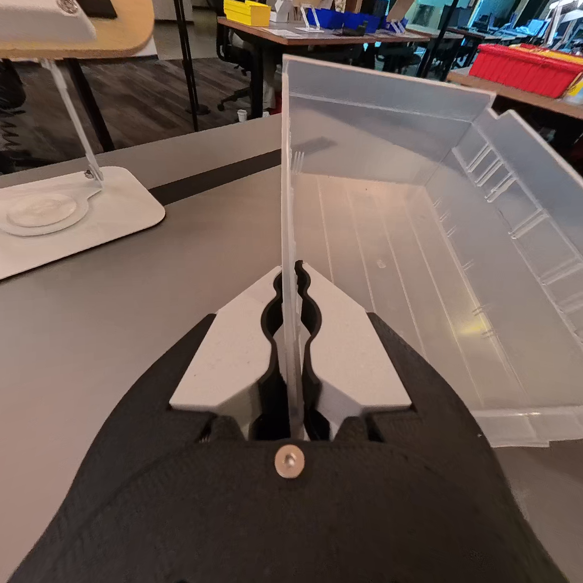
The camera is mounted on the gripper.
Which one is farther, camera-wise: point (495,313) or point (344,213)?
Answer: My answer is point (344,213).
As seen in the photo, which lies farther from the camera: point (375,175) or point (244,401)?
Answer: The more distant is point (375,175).
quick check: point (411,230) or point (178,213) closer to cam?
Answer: Point (411,230), I think.
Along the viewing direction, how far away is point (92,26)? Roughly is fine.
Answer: Its depth is about 8 inches.
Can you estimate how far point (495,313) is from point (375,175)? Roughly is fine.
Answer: I get 8 inches.
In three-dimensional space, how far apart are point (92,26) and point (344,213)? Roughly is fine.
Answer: approx 10 inches
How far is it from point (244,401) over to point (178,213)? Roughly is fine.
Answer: approx 13 inches
